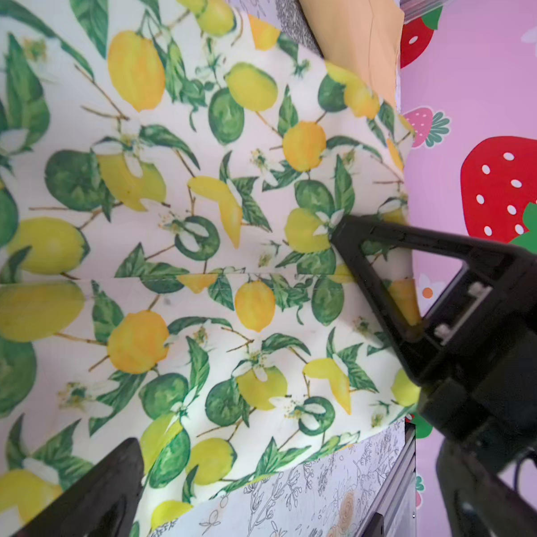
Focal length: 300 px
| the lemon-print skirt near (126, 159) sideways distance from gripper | 66 mm to the left |
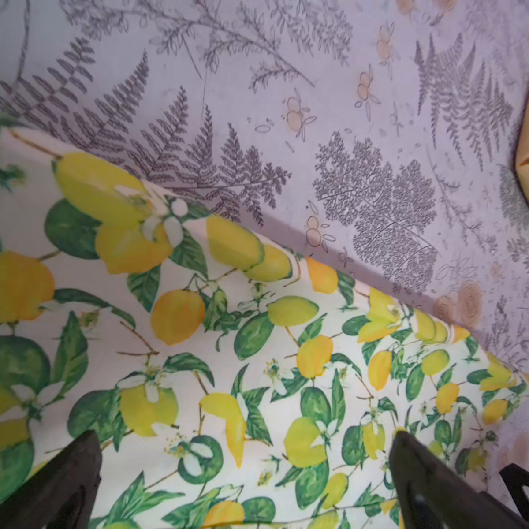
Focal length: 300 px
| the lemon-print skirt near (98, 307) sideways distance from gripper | 52 mm to the left |
